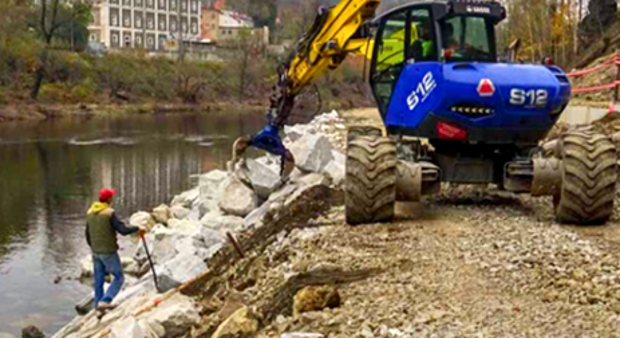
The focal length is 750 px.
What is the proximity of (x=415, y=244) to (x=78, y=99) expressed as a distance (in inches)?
2169

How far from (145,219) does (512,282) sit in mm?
12374

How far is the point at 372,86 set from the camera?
31.9 feet

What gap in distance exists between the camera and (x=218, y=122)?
163ft

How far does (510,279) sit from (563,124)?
9.67 m

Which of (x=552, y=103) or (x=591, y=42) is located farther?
(x=591, y=42)

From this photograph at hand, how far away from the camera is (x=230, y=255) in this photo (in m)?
9.23

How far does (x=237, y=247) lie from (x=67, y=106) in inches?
1982

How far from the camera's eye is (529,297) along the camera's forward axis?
553cm

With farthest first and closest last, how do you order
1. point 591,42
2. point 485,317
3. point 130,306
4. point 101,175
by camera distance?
point 591,42
point 101,175
point 130,306
point 485,317

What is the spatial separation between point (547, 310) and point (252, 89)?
67.3 meters

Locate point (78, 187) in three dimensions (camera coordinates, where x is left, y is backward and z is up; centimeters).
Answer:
(688, -2218, -53)

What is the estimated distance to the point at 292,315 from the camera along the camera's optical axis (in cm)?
574

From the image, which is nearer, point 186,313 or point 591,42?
point 186,313

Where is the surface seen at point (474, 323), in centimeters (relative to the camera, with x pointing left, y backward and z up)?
(-109, -497, -102)

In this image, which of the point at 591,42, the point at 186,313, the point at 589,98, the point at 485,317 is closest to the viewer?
the point at 485,317

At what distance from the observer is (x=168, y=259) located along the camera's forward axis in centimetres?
1031

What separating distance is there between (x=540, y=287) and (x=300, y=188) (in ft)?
18.6

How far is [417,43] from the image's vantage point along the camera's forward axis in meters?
8.77

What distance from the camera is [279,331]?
545 centimetres

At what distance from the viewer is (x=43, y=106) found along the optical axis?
5380cm

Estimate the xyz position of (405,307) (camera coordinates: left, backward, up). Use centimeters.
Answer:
(-68, -535, -99)
